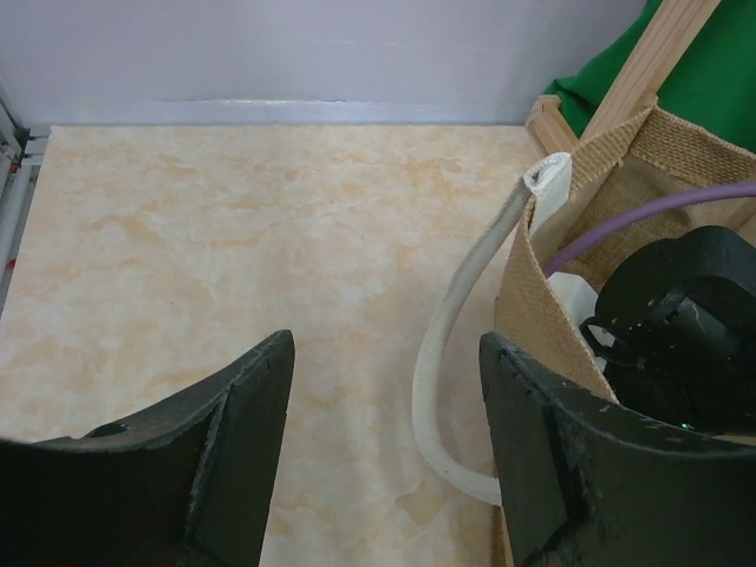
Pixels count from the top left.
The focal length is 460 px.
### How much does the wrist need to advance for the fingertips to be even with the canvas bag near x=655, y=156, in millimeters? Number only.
166

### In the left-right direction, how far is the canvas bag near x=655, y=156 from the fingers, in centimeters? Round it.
right 17

